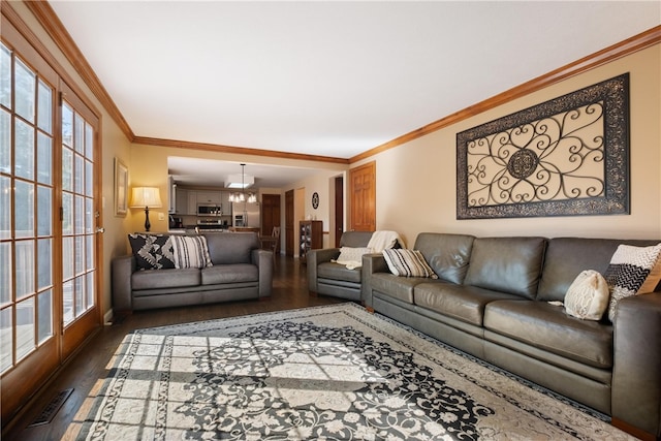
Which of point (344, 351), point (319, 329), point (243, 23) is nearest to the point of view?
point (243, 23)

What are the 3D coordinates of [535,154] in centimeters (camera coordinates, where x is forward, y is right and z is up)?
(296, 193, 62)

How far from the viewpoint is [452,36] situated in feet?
7.27

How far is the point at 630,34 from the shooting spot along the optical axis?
2225mm

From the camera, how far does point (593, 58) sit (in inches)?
98.0

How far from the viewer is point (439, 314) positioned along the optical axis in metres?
2.68

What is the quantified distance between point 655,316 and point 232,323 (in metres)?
3.11

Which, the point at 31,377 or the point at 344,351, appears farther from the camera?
the point at 344,351

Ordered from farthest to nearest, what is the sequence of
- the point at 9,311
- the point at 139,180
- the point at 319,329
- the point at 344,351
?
the point at 139,180 → the point at 319,329 → the point at 344,351 → the point at 9,311

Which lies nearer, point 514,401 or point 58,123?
point 514,401

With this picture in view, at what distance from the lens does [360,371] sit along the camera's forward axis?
85.4 inches

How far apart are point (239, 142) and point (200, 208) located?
19.7ft

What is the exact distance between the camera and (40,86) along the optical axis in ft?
6.61

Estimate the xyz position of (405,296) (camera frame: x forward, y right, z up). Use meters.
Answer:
(3.03, 0.72, -0.74)

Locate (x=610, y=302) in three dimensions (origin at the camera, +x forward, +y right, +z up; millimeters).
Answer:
(1841, 1643, -478)

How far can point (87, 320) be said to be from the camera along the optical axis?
2809 mm

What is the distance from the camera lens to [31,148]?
6.23 feet

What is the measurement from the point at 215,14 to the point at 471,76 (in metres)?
2.19

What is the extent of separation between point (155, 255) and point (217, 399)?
2705 mm

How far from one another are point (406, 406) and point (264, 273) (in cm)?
278

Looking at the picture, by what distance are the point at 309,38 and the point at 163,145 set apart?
144 inches

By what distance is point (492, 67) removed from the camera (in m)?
2.69
